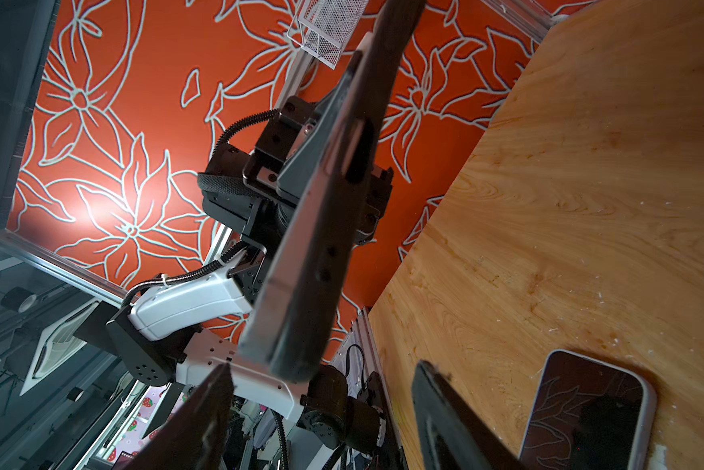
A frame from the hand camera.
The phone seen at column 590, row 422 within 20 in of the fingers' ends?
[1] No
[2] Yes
[2]
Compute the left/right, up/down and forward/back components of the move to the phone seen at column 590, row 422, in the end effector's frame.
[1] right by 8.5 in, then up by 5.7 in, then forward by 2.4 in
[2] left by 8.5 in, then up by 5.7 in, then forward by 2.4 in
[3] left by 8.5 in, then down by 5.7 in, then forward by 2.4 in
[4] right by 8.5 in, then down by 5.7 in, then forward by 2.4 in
[4]
